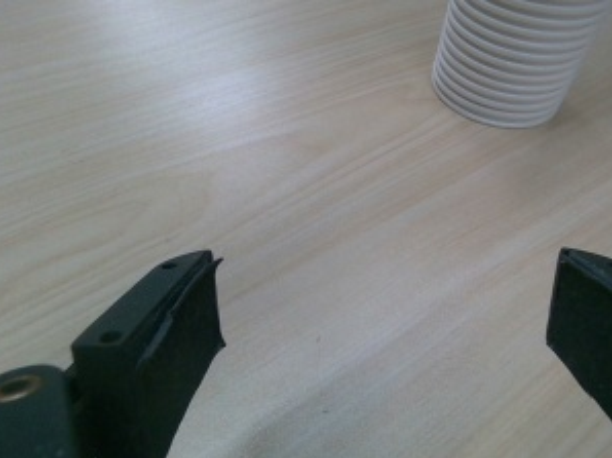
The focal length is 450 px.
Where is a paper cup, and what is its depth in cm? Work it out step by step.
Pixel: (514, 42)
Endpoints: (436, 63), (580, 63)
Size in the image = 580 - 436 = 144 px
True size ≈ 6.9 cm
Depth = focal length · true size / size in the image = 450 · 6.9 / 144 = 21.6 cm
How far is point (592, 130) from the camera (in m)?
0.237
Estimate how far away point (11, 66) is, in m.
0.236
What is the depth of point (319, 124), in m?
0.224
